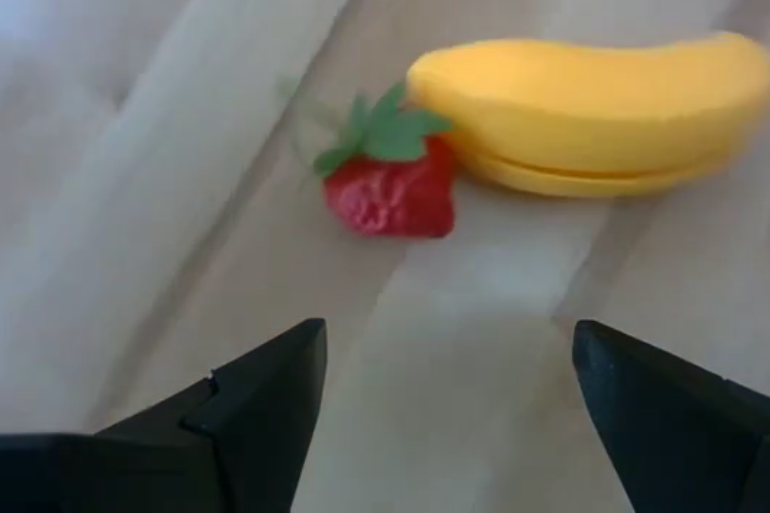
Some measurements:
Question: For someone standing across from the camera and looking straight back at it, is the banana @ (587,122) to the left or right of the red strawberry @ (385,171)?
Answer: left

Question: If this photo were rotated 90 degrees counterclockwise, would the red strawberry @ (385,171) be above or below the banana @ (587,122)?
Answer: below

